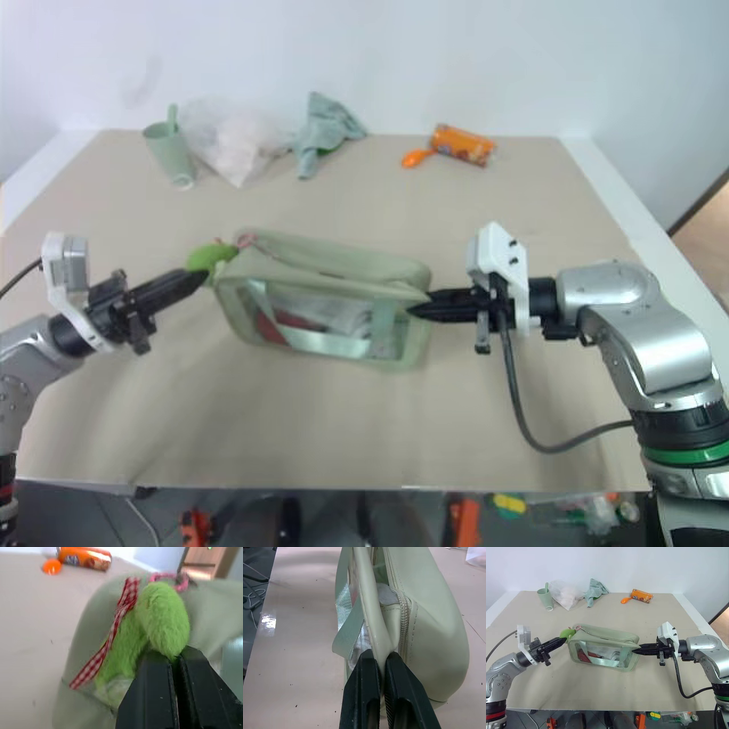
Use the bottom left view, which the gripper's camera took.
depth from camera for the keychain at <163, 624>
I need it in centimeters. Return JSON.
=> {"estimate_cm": 8.4}
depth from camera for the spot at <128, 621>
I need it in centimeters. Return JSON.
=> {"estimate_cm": 10.5}
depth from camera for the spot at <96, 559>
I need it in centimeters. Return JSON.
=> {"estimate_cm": 67.2}
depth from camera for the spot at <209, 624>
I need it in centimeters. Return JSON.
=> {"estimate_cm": 11.7}
